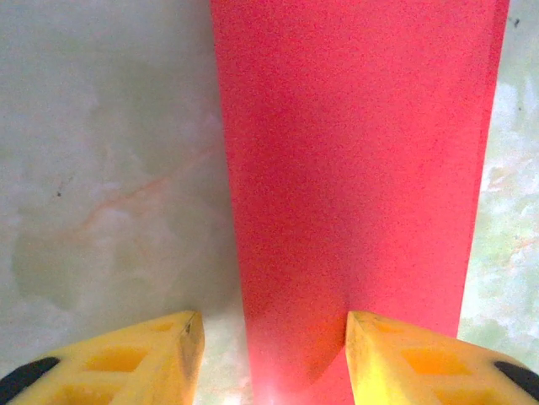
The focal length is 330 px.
Q1. How far apart sideways are the gripper tips and the red sheet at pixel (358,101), and in what direction, in centimeters?
A1. From here, 2.2 cm to the right.

Q2. I want to point straight at the red sheet. In my camera view, up or down?
A2. Up from the camera's view.

Q3. What's the remaining forward stroke to the red sheet, in centimeters?
A3. Around 2.2 cm forward.

